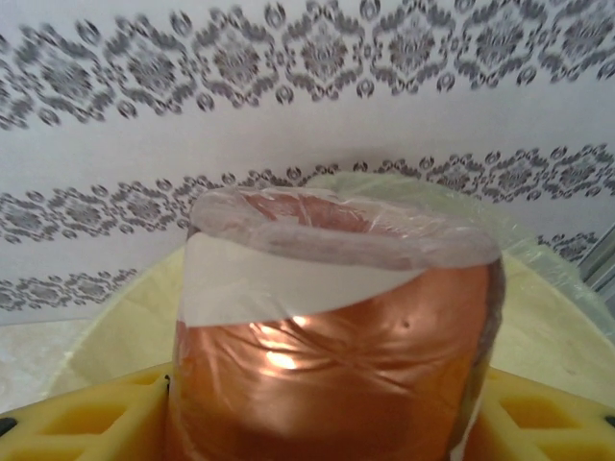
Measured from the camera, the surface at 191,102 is 11in away.
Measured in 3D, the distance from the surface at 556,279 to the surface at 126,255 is 16in.
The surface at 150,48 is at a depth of 10in.
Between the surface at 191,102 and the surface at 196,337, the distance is 10in.
